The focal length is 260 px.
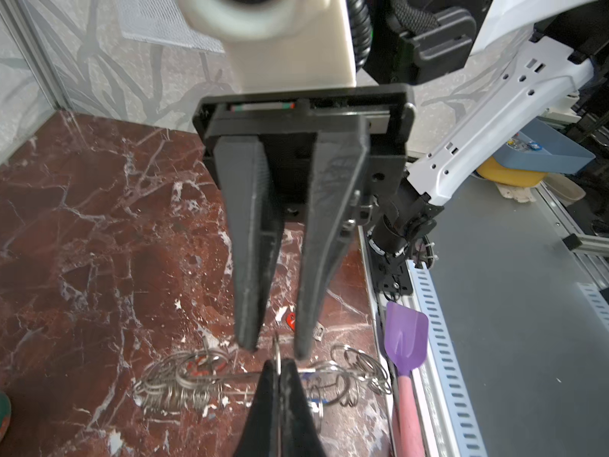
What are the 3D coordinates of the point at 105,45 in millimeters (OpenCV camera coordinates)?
(-436, -375, 519)

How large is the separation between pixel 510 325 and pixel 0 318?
792mm

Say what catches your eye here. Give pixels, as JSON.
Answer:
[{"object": "keyring", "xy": [185, 380]}]

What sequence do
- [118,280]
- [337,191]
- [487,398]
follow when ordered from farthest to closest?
[487,398] > [118,280] > [337,191]

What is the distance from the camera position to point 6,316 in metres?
0.31

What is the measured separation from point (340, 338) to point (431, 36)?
14.30 inches

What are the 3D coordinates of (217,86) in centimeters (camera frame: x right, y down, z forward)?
(-21.0, -31.9, 59.6)

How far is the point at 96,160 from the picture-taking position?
49.2 centimetres

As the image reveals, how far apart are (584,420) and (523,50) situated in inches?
19.59

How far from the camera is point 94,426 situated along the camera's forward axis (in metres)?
0.28

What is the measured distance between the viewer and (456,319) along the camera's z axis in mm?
473

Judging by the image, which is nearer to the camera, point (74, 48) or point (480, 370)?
point (480, 370)

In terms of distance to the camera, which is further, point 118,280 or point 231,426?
point 118,280

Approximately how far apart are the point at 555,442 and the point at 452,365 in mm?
149

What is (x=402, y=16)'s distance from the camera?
6.23 inches

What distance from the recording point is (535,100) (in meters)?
0.31

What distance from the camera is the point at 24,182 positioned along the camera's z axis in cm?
42.5

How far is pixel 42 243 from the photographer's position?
0.37 m
